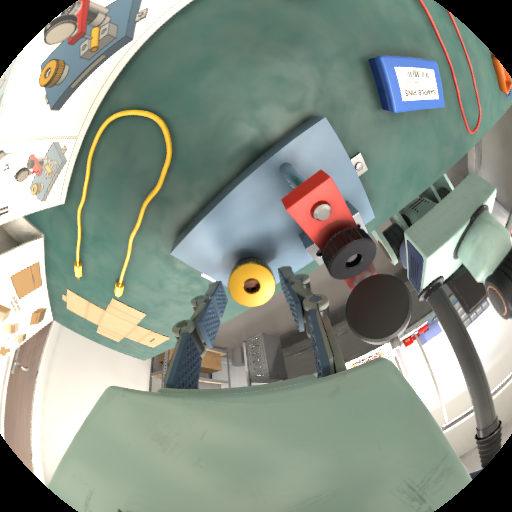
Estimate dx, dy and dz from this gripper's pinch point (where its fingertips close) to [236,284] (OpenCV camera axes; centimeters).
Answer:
(-1.6, -0.6, 1.9)

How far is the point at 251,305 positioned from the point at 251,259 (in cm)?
4.8

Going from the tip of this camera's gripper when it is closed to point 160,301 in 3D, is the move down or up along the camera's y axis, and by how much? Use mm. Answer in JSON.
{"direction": "down", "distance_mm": 42}

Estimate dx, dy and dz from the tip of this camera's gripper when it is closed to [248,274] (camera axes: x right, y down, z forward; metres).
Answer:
(-0.004, -0.016, 0.016)

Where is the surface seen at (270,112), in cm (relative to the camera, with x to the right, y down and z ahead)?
(1.2, -12.1, 12.6)

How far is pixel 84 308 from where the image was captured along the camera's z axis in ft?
0.921

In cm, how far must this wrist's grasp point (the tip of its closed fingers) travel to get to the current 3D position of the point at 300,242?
8.0

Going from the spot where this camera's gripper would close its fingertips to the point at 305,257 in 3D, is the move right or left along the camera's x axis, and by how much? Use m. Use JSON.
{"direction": "right", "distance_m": 0.063}

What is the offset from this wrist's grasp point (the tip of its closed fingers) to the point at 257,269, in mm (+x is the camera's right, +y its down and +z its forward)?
(5, -21, 15)

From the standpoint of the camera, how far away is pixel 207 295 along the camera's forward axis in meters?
0.155

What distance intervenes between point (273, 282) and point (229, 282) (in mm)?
44

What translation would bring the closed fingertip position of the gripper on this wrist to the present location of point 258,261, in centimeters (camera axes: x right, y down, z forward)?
(0.6, -2.9, 2.4)

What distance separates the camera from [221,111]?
0.121m

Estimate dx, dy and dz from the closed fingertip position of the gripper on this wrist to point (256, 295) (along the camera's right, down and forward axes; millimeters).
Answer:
(4, 6, 22)

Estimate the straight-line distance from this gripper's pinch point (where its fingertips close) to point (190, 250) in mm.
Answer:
81

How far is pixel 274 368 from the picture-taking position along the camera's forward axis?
6.550 ft

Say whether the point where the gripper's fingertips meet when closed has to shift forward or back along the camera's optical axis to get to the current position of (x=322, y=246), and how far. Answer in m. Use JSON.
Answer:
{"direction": "back", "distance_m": 0.057}

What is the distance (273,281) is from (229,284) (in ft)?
0.144

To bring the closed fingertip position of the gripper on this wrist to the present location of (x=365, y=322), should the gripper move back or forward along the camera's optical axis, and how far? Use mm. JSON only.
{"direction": "back", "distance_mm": 56}

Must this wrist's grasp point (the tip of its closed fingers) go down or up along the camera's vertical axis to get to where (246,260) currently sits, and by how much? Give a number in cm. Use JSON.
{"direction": "up", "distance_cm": 3.0}
